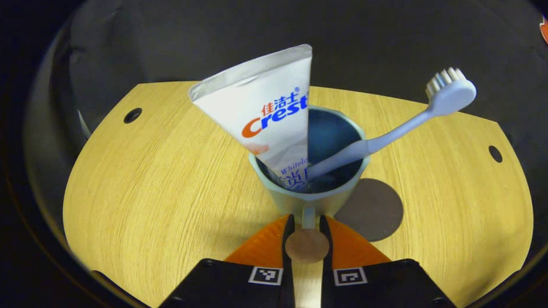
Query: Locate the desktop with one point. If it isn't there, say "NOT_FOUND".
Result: [162, 205]
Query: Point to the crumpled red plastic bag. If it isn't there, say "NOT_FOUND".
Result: NOT_FOUND
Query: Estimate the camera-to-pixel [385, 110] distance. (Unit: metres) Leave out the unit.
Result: 0.304
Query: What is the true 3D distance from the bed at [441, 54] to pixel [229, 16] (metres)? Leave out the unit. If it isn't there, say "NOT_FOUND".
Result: NOT_FOUND
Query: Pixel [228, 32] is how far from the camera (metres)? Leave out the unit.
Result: 0.265
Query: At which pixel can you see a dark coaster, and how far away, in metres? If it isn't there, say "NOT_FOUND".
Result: [373, 211], 0.197 m
